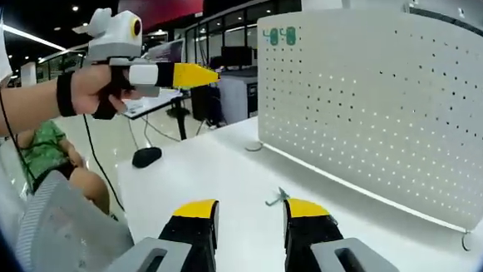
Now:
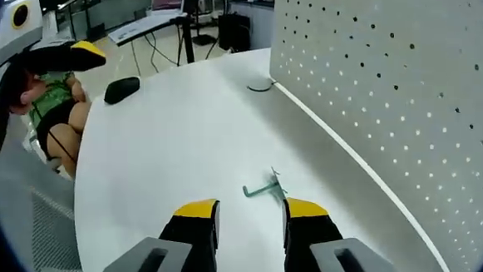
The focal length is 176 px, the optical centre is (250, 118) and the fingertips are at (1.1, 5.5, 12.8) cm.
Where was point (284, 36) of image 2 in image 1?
[266, 111]
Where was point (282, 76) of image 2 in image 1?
[268, 139]
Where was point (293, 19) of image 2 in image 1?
[272, 100]
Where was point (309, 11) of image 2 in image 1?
[282, 95]
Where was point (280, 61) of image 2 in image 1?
[265, 128]
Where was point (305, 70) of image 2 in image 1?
[285, 132]
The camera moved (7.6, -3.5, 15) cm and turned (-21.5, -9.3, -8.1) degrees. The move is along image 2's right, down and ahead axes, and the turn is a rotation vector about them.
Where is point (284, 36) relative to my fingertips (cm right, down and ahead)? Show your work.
Match in image 1: (266, 111)
Lens distortion: too large to triangulate
Depth by eye: about 28.5 cm
Right of the camera: about 6.1 cm
Down from the camera: about -14.6 cm
From the fingertips = (right, down, depth) - fingertips = (6.1, -14.6, 28.5) - (1.1, 5.5, 12.8) = (5.0, -20.1, 15.7) cm
Would the fingertips close on that exact spot? no
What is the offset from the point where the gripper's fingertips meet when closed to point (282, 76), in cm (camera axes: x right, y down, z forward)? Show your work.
Match in image 1: (268, 139)
Lens distortion: small
Corrected for the turn = (268, 139) rotated by (21.5, 9.3, 8.1) degrees = (300, 76)
Shift in x = 300 - 282 = 18 px
Pixels from centre = 300 - 250 = 50 px
Depth = (focal length * move right - pixels from centre * move ahead) / shift = (176 * 7.6 - 50 * 15) / 18 = (1337.6 - 750) / 18 = 587.6 / 18 = 32.6 cm
Right of the camera: about 6.1 cm
Down from the camera: about -7.9 cm
From the fingertips = (right, down, depth) - fingertips = (6.1, -7.9, 32.6) - (1.1, 5.5, 12.8) = (5.0, -13.4, 19.8) cm
Would the fingertips close on that exact spot? no
